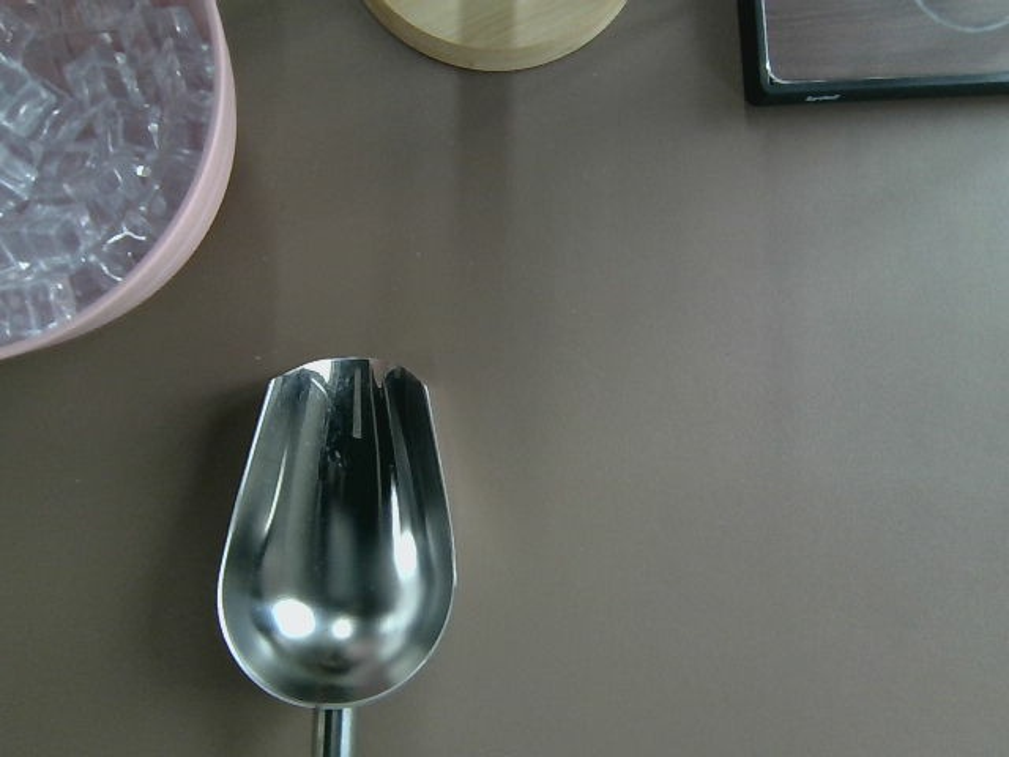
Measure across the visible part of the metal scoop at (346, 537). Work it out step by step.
Physical size ≈ 14.6 cm
Edge pixels: (305, 705), (389, 367)
Size in pixels = √((389 - 305)² + (705 - 367)²) = 348 px
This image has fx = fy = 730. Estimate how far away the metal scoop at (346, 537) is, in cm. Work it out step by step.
Distance from the camera = focal length × physical size / size in pixels = 730 × 14.6 / 348 = 30.6 cm
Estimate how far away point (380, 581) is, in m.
0.31
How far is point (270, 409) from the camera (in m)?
0.32
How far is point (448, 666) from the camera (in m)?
0.34
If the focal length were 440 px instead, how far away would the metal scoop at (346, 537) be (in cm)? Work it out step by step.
Distance from the camera = focal length × physical size / size in pixels = 440 × 14.6 / 348 = 18.5 cm
